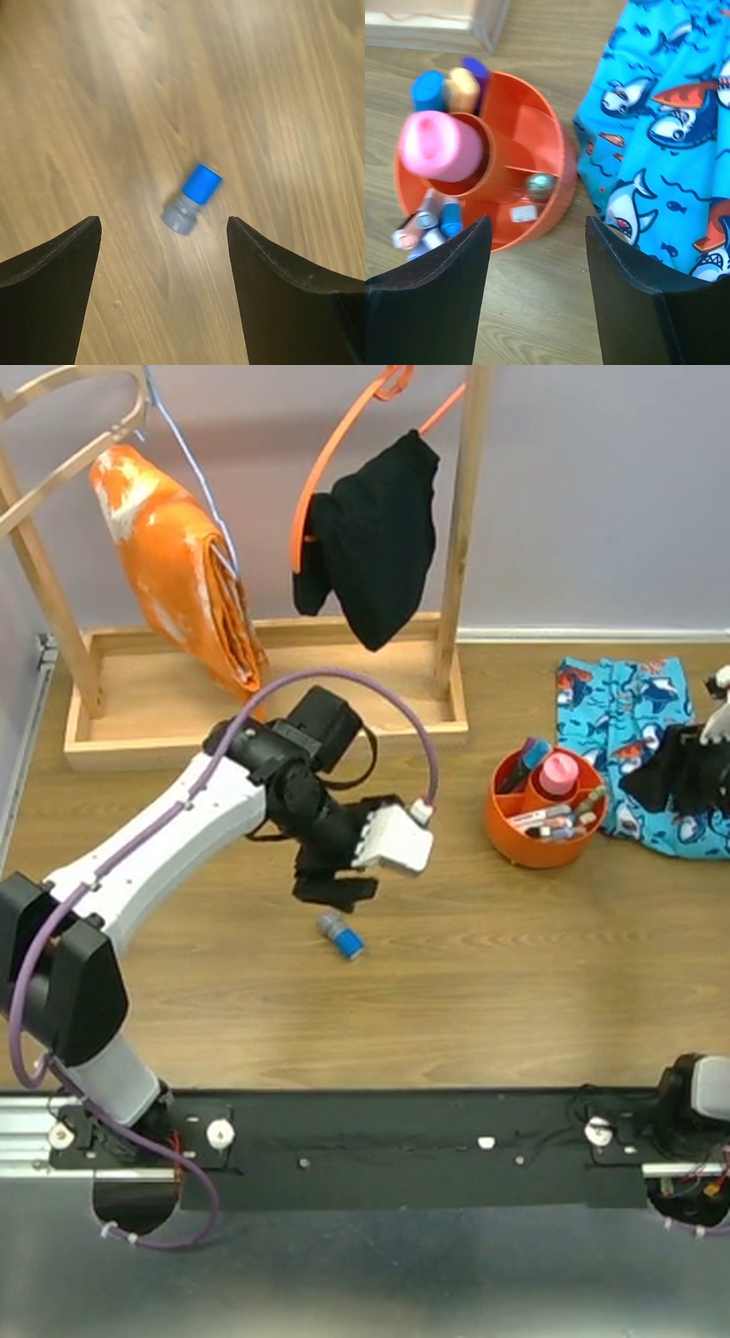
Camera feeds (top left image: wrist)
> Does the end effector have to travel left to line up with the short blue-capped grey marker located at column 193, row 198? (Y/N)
N
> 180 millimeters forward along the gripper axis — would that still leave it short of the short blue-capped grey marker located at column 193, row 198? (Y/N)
N
